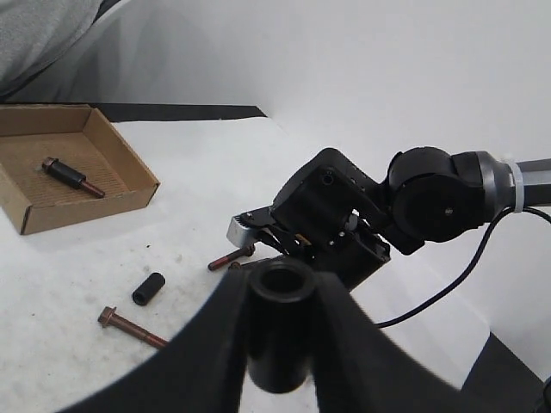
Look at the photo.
Question: How far from the camera would you say the black sleeve at pixel (x=280, y=330) is in inches? Just the number.
Answer: 4.1

Question: distance camera the point at (x=373, y=24)
Answer in inches. Just the number.
Answer: 29.8

Question: Let me know the depth of the point at (x=51, y=344). Answer in inches. Just the number.
Answer: 13.8

Question: What's the camera-distance offset of the point at (x=248, y=152) beyond the point at (x=120, y=310) in inches? Just the number.
Answer: 14.6

Question: What is the depth value of the point at (x=188, y=237) in inches? Just the number.
Answer: 20.7

Question: Kindly provide the distance between the point at (x=248, y=152) and the black sleeve at pixel (x=280, y=330). Answer in inches. Just the number.
Answer: 26.9

Question: how far is the point at (x=373, y=24) from the point at (x=95, y=372) in real life
Answer in inches. Just the number.
Answer: 26.7

Question: For the log: distance between the point at (x=193, y=126) and the point at (x=51, y=344) in inches? Just the number.
Answer: 18.2

